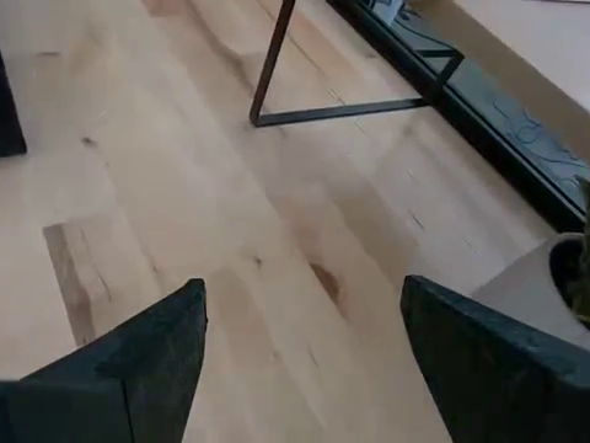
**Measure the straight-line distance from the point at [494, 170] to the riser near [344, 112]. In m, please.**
The distance separating the point at [494, 170] and the riser near [344, 112] is roughly 0.15 m.

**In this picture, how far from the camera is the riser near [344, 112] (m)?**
In camera coordinates, the riser near [344, 112] has a depth of 0.36 m.

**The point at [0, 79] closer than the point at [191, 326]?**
No

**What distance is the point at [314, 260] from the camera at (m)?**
The distance from the camera to the point at [314, 260] comes out to 0.25 m.

